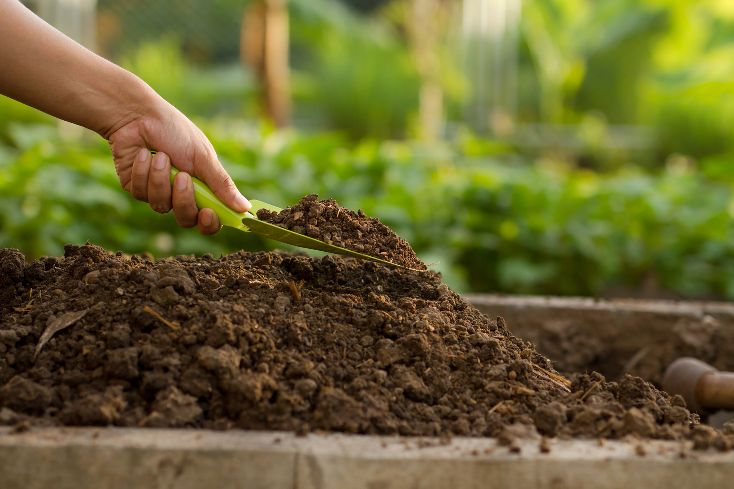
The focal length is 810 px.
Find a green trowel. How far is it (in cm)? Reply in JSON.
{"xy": [261, 226], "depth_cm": 64.9}
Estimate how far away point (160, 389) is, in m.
0.549
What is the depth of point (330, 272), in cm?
68.4
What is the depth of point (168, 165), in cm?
67.3
